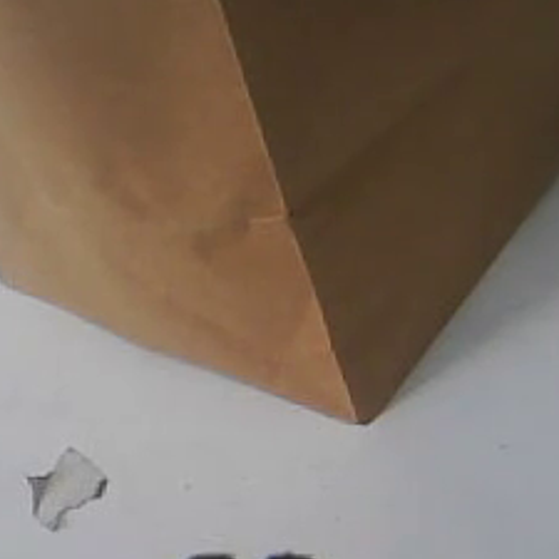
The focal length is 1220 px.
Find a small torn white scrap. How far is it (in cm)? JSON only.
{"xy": [68, 485], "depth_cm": 32.5}
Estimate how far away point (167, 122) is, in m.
0.260
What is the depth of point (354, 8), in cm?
25.9
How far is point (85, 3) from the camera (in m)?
0.247
